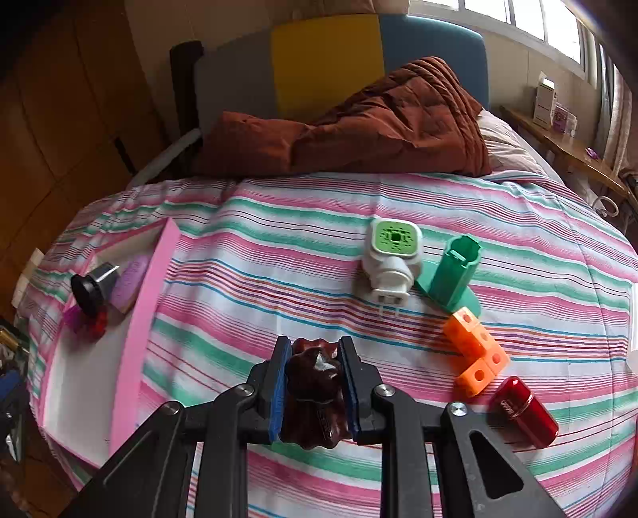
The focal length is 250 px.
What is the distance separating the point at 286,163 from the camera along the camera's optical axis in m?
0.315

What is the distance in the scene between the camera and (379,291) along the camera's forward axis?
0.173 metres

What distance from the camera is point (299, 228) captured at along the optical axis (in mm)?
263

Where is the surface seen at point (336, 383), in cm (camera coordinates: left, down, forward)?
(-1.0, 4.6, 9.9)

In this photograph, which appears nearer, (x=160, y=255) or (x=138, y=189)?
(x=160, y=255)

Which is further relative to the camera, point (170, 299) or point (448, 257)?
point (170, 299)

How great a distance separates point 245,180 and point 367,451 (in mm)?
364

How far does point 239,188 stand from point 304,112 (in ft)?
1.983

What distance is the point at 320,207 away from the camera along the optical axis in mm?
282

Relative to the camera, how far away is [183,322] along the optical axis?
19.8 cm

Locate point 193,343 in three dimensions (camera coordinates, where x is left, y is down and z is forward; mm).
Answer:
(99, 54, 181)

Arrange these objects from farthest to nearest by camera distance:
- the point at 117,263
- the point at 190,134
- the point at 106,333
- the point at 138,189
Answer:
the point at 190,134 > the point at 138,189 > the point at 117,263 > the point at 106,333

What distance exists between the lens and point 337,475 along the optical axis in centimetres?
12.0

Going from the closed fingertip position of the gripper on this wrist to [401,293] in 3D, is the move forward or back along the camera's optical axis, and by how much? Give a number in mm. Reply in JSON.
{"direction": "forward", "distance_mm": 39}

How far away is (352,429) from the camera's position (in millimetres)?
69

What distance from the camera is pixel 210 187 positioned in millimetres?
363

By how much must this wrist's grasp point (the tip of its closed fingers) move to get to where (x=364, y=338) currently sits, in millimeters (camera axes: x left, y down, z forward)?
(-38, 10, 52)

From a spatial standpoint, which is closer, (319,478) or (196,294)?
(319,478)

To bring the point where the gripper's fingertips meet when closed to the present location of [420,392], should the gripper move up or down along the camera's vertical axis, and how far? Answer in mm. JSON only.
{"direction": "down", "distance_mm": 45}

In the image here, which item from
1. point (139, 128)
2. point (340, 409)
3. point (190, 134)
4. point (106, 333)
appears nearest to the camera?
point (340, 409)

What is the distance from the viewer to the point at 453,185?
287mm

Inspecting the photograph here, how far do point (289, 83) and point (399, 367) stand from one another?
88.9cm

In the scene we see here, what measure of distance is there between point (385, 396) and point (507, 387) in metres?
0.125

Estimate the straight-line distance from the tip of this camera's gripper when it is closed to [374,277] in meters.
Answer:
0.079

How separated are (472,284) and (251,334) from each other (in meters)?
0.203

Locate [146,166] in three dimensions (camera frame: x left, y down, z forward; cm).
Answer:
(59.8, -40.0, 65.7)

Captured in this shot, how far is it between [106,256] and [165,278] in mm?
166
